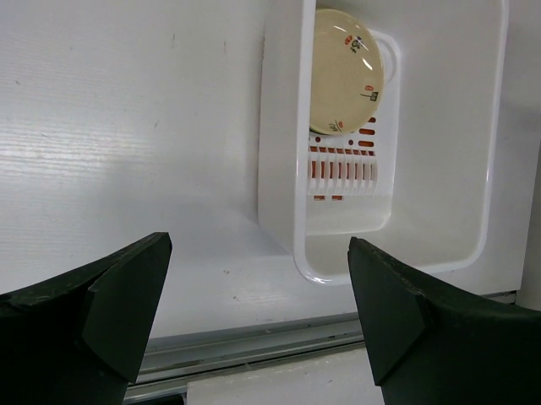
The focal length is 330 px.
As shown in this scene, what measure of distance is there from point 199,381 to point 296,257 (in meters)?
0.271

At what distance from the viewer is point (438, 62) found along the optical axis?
462 millimetres

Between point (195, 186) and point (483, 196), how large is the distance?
36.3 cm

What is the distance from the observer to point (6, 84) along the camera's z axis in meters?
0.335

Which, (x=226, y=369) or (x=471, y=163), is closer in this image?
(x=471, y=163)

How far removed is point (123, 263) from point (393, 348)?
8.5 cm

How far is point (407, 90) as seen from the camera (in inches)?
20.08

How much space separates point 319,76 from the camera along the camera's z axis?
422 mm

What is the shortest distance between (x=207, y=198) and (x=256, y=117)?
0.128 m

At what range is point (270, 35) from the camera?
392 millimetres

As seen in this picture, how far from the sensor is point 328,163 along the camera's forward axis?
0.472 metres

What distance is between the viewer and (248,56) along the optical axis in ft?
1.428

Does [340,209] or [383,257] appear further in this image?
[340,209]

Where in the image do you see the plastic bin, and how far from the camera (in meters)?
[283,126], 0.335 meters

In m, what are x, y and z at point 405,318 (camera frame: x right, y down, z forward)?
(0.035, 0.029, 0.086)

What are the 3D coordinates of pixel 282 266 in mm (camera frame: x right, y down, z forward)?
(18, 90, 492)

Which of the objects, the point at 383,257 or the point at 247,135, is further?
the point at 247,135

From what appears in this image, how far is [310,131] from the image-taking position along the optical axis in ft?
1.440
